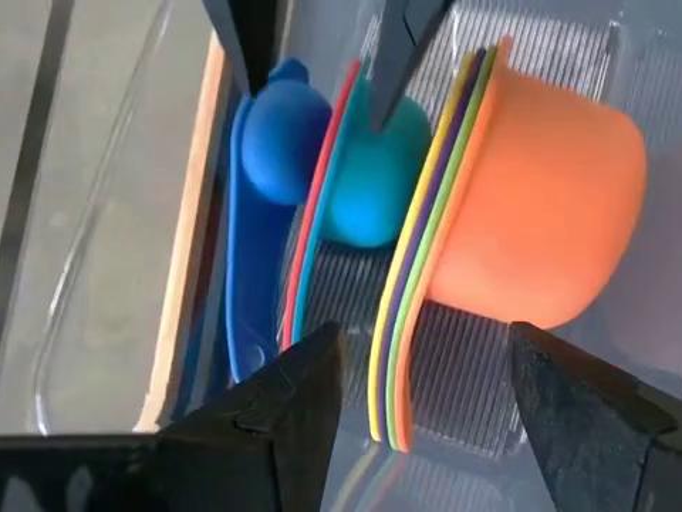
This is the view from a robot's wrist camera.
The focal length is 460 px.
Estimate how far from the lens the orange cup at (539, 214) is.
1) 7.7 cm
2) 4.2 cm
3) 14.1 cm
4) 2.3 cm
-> 3
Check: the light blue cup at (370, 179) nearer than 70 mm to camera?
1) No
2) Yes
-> 1
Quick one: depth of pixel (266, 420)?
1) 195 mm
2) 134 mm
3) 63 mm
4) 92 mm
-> 3
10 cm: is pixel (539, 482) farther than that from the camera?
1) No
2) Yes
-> 2
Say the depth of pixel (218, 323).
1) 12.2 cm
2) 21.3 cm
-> 2
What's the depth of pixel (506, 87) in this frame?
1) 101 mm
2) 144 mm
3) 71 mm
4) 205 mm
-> 2
